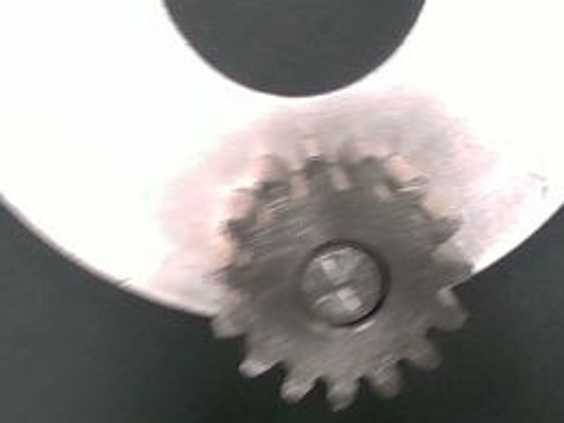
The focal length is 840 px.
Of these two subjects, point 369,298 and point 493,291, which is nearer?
point 369,298

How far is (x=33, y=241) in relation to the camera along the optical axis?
0.540ft

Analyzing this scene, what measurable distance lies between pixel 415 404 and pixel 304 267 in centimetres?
5.5

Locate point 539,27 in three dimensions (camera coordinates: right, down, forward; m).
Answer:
(0.047, -0.034, 0.151)

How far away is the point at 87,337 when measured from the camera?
16.9 cm

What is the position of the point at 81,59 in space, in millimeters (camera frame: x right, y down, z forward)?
(-35, -27, 151)

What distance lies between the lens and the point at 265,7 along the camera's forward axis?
15.4 cm

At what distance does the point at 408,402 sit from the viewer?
0.174 m

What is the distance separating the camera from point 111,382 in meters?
0.172

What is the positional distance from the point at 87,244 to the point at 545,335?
0.310 feet

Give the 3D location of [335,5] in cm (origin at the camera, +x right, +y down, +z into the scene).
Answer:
(1.0, -3.8, 15.4)

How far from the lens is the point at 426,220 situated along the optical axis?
135 mm

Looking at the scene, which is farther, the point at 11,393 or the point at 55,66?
the point at 11,393

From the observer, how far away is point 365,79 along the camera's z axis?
0.154 metres

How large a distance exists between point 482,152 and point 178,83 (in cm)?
5.8

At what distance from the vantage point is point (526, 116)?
0.154 m

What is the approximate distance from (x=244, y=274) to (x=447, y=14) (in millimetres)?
60

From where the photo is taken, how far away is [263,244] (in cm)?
13.6

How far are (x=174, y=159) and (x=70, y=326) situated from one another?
0.041m

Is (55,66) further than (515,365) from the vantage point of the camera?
No

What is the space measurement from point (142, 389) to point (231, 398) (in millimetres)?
18
